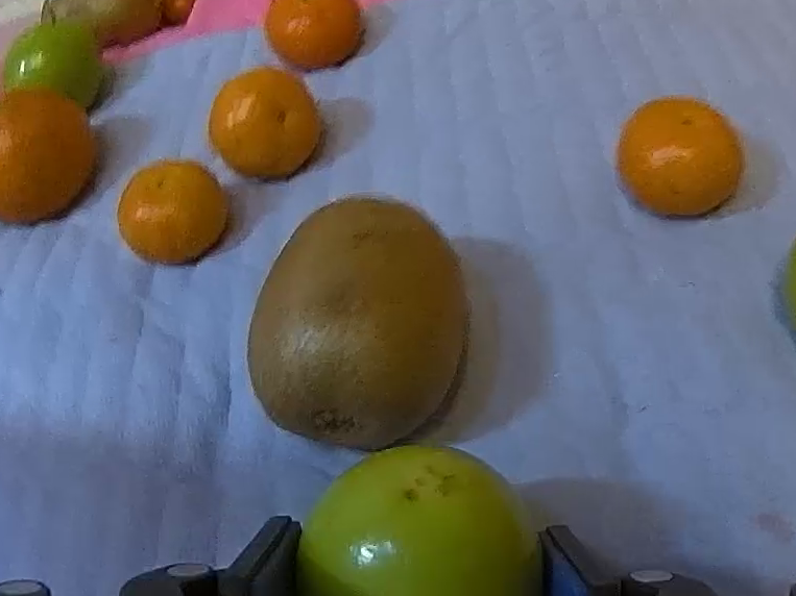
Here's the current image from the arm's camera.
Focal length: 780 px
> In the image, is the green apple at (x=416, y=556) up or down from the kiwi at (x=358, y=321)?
Down
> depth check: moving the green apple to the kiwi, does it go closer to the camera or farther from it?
Farther
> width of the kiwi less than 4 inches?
Yep
